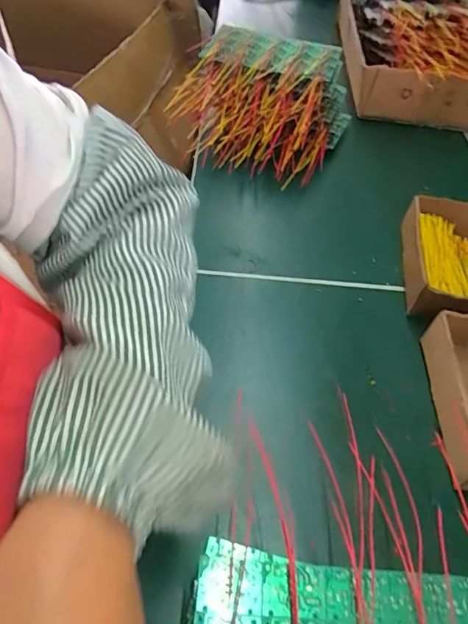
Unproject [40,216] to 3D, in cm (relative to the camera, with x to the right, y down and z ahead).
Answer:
(-10.7, -5.3, 25.3)

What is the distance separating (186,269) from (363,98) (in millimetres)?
574

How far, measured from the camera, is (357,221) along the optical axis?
0.546 metres

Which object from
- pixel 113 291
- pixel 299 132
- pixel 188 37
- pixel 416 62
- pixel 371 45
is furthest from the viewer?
pixel 188 37

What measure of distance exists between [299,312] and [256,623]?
0.272m

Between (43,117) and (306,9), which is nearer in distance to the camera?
(43,117)

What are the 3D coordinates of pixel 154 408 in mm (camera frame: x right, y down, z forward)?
(-34, 41, 195)

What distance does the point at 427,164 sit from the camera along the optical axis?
25.04 inches

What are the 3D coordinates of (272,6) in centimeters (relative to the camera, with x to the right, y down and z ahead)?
(8.3, -65.6, 97.8)

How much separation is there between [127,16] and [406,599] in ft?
3.804

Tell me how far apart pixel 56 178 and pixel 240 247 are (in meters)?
0.270

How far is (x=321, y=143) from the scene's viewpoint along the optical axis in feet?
1.956

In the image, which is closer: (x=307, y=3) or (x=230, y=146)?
(x=230, y=146)

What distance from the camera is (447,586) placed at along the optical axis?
25.3 centimetres

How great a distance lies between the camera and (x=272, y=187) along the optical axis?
1.830 ft

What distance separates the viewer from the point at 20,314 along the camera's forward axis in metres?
0.232

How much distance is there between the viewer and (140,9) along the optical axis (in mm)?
991

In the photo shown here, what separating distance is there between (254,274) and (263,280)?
0.46 inches

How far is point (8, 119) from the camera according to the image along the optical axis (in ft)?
0.739

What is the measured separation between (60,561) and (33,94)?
0.730ft

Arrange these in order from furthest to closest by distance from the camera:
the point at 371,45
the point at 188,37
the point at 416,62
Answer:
the point at 188,37 > the point at 371,45 > the point at 416,62

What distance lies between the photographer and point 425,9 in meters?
0.647

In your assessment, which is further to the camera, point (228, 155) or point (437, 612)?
point (228, 155)
